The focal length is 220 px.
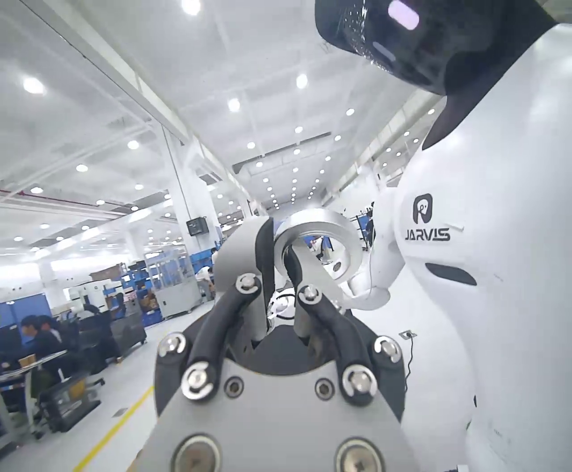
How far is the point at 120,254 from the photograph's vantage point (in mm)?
7186

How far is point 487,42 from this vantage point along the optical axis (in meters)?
0.19

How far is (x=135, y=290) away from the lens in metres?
6.17

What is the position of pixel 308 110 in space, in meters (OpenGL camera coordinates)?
(0.838, 3.620, -5.933)

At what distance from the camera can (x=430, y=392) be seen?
1278 millimetres

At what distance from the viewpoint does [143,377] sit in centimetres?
274.0

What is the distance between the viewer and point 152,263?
19.955 ft

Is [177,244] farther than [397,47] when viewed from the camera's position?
Yes

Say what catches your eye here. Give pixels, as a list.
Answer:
- silver metal ring [319,241]

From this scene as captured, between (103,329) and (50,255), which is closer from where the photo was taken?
(103,329)

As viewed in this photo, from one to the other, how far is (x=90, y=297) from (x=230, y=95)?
500.1 cm

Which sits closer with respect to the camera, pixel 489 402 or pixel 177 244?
pixel 489 402

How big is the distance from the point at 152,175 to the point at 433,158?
24.088 ft

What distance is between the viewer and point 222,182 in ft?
24.71

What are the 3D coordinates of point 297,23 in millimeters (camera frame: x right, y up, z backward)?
(332, 3879, -3616)

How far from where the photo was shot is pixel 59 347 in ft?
8.11

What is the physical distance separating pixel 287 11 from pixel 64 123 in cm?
466.8

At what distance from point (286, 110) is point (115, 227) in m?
6.74
